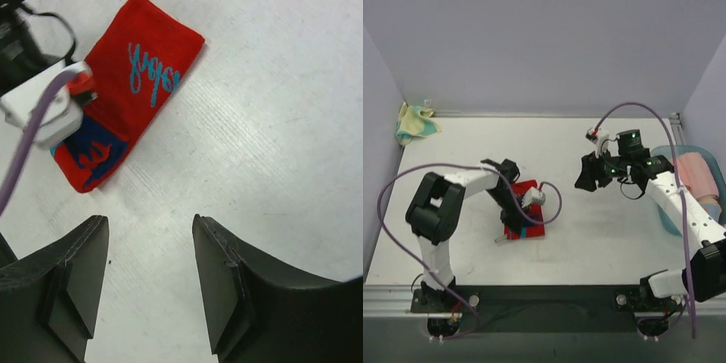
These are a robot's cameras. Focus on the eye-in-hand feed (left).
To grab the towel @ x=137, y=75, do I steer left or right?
Left.

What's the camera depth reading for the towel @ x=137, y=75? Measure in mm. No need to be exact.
359 mm.

